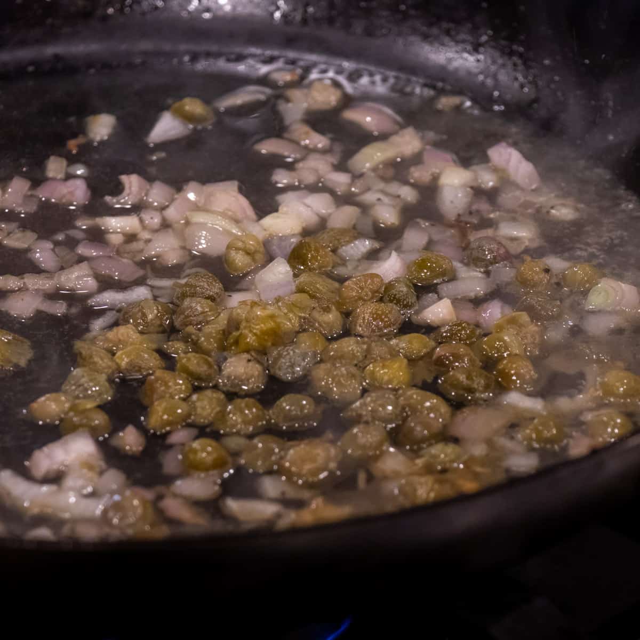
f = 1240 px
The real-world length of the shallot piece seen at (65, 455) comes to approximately 0.011 metres.
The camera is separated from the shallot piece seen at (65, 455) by 0.188 metres.
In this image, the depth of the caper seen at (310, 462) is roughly 0.186 metres.
